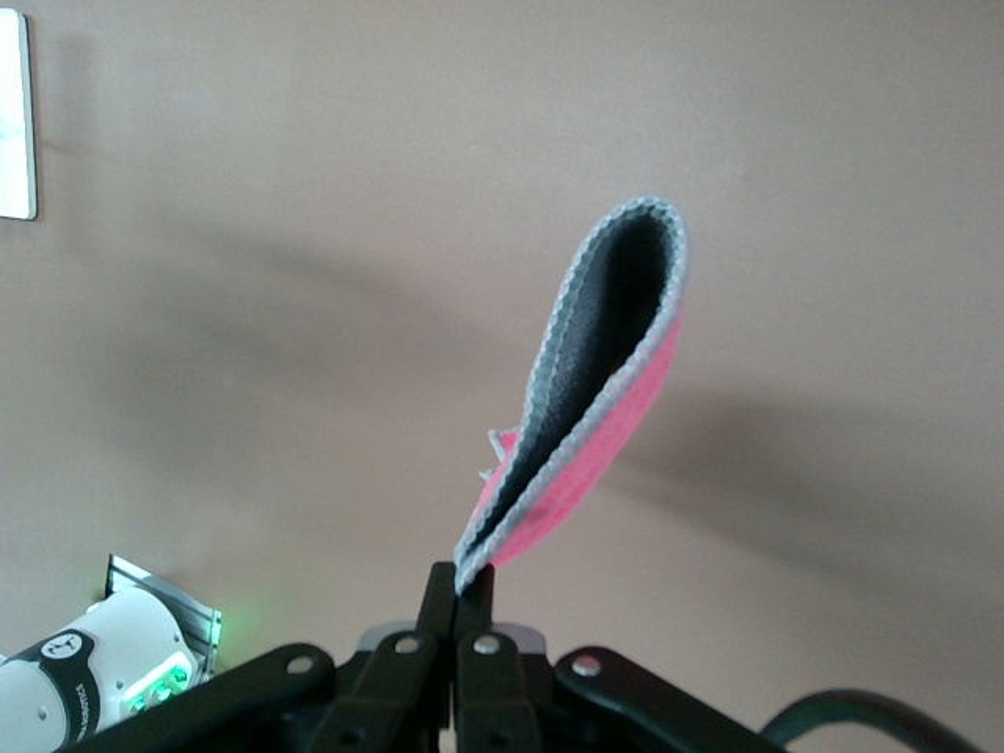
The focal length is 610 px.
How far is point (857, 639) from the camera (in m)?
0.506
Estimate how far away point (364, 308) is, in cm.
62.4
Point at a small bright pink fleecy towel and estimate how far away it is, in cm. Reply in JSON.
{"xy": [604, 356], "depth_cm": 17.3}
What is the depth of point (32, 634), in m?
0.909
